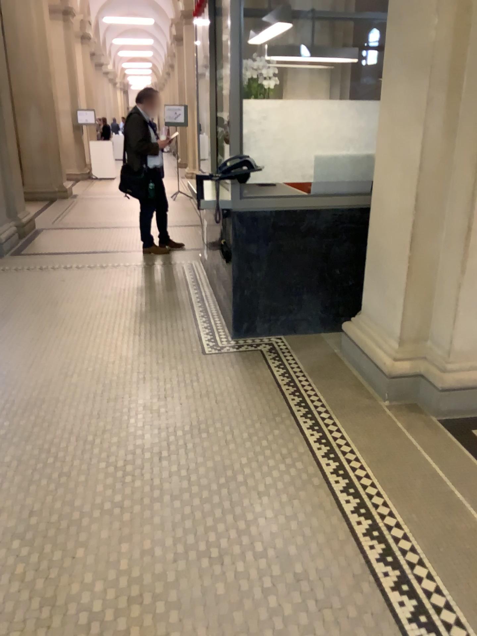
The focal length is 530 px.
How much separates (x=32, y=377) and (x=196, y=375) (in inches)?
39.3

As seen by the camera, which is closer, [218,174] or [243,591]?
[243,591]

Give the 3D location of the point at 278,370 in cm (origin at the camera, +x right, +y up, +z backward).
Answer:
(24, -34, -331)

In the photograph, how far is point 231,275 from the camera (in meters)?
3.63

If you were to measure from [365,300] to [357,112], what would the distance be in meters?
1.24

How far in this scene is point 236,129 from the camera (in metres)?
3.37

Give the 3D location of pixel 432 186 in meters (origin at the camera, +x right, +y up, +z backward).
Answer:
(0.97, 0.65, -2.65)

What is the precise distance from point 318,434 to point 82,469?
1.13 metres

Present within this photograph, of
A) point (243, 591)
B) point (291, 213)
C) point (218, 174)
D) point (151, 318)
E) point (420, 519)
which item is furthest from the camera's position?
point (151, 318)

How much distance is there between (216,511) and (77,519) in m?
0.54

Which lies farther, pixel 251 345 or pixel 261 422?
pixel 251 345

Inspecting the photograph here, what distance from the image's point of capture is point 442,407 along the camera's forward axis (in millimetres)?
2725

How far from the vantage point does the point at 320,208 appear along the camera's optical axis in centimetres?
357

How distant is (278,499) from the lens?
216 cm

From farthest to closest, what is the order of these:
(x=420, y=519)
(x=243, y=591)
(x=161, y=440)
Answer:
1. (x=161, y=440)
2. (x=420, y=519)
3. (x=243, y=591)

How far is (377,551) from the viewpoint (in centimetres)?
188

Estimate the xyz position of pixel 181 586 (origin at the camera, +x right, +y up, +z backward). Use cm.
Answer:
(-19, -90, -175)

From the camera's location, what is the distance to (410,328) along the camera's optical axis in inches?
114

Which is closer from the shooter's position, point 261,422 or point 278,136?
point 261,422

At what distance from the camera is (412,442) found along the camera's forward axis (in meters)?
2.53

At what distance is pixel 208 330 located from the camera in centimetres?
389

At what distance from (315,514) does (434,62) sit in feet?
6.97

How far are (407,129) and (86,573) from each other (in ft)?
8.04
